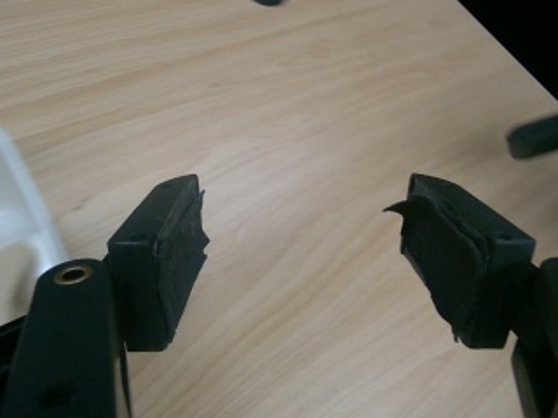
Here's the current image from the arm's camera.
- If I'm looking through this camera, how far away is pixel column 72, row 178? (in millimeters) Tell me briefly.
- Its depth is about 278 mm.
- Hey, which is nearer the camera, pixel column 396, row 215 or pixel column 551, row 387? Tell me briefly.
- That's pixel column 551, row 387.
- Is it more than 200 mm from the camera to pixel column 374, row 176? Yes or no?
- Yes
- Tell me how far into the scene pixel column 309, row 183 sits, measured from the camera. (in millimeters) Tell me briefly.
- 324 mm or so.
